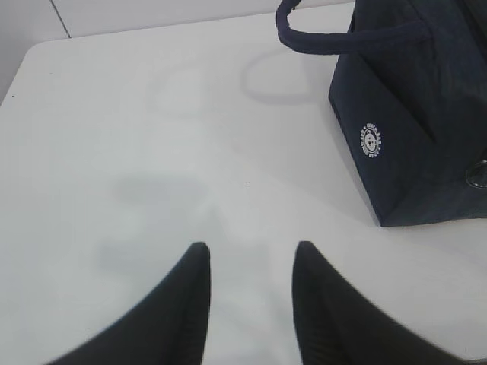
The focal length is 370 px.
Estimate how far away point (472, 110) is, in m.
0.261
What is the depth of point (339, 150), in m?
0.455
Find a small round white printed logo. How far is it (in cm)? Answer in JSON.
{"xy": [370, 140], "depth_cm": 37.3}
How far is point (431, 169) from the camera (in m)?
0.300
